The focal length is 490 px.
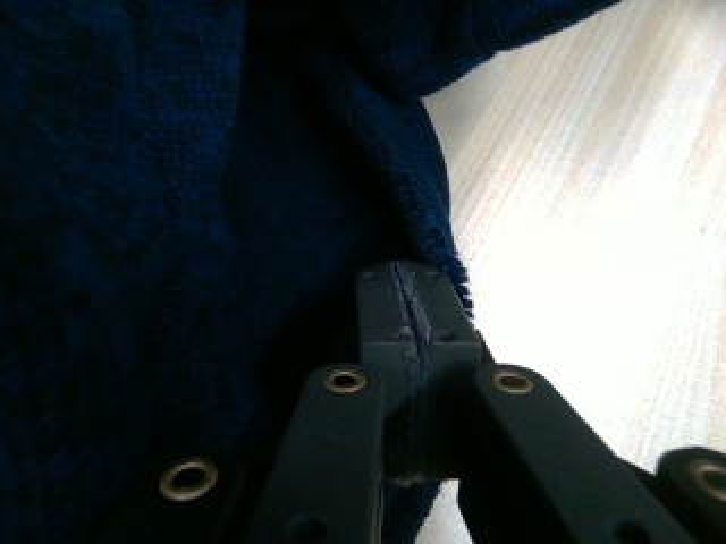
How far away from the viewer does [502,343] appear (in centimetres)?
12.2

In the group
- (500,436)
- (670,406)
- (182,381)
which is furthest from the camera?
(670,406)

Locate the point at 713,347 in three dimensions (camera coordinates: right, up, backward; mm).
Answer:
(91, -20, -128)

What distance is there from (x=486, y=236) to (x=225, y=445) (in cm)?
8.0

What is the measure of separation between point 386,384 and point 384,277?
0.077ft

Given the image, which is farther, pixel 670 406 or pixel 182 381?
pixel 670 406

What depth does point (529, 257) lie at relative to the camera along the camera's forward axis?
0.129 meters

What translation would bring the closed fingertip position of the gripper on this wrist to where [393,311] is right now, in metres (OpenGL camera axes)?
(-0.002, 0.001, 0.030)

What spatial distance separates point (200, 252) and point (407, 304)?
4.3cm

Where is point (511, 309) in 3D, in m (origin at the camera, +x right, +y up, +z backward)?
(0.037, -0.009, -0.125)

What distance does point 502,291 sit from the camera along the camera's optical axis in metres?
0.126

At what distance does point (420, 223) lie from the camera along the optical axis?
99 mm

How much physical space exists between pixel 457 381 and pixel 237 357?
44 mm

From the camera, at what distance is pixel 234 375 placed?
9.6 centimetres

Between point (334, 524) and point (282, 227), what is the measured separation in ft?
0.225

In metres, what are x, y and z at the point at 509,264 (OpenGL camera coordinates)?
(0.038, 0.002, -0.128)

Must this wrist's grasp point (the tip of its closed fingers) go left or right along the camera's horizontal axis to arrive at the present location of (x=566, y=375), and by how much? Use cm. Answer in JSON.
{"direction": "right", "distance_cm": 4.3}

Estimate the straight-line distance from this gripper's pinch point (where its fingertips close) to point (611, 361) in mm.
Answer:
58

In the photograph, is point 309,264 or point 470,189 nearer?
point 309,264

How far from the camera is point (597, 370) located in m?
0.123

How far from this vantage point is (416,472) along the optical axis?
80 mm

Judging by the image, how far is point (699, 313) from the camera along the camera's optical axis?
0.130 m

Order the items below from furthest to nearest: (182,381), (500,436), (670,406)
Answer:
(670,406)
(182,381)
(500,436)

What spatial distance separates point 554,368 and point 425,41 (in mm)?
82

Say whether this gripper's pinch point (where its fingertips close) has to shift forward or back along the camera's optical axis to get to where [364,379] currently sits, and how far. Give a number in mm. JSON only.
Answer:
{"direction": "back", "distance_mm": 44}

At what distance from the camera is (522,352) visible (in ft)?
0.401

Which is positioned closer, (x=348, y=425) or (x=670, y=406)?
(x=348, y=425)
